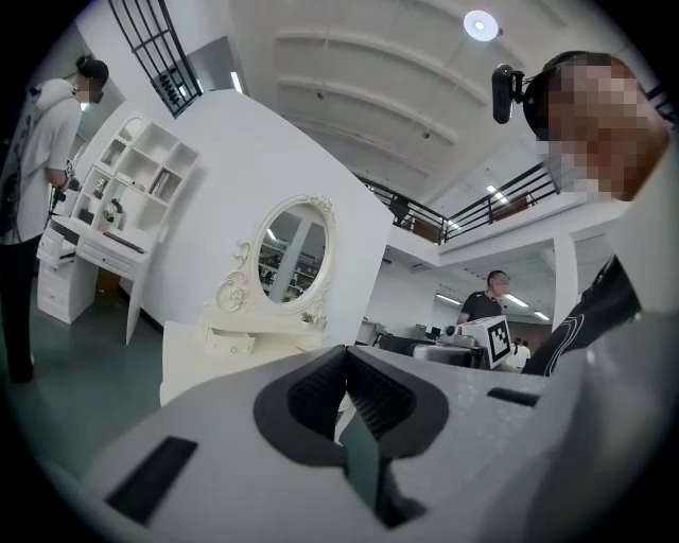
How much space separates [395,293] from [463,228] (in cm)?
239.6

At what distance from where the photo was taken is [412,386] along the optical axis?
0.054 m

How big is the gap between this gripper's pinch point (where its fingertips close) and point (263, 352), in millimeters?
669

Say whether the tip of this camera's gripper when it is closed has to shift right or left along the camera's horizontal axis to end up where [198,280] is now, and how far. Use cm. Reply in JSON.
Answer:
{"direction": "left", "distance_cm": 57.1}

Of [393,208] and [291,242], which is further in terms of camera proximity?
[393,208]

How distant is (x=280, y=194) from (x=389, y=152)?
505.4 centimetres

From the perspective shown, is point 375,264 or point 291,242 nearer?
point 291,242

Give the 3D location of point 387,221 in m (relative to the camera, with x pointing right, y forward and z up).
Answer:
(0.461, 1.520, 0.486)

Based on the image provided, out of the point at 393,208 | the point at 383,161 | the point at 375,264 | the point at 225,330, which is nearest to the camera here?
the point at 225,330

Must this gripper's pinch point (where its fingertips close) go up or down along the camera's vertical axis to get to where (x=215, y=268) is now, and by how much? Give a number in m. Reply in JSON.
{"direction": "up", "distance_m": 0.057}

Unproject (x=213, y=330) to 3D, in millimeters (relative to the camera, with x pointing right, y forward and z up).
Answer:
(-444, 451, -212)

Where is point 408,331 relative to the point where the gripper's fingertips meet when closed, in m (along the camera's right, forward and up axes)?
(1.906, 4.058, -1.695)

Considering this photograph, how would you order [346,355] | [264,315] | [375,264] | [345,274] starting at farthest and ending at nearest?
[375,264], [345,274], [264,315], [346,355]

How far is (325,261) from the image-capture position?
104.9 cm

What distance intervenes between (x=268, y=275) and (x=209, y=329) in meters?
0.361

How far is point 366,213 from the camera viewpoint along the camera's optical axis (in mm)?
1336

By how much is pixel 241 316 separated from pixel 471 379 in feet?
2.622

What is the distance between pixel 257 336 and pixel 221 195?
0.618 m

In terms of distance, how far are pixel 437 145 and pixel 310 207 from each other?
5074 mm

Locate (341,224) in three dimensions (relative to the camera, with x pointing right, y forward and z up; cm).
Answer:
(-0.2, 110.5, 32.3)

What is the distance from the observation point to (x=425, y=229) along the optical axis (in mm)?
3579

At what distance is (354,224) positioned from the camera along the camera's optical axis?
1247 millimetres

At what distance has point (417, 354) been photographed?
0.163 m

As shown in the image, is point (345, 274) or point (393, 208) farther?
point (393, 208)

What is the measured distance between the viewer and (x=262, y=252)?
2.240ft

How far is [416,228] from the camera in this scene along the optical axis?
353.7 cm

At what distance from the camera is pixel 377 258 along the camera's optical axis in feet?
4.708
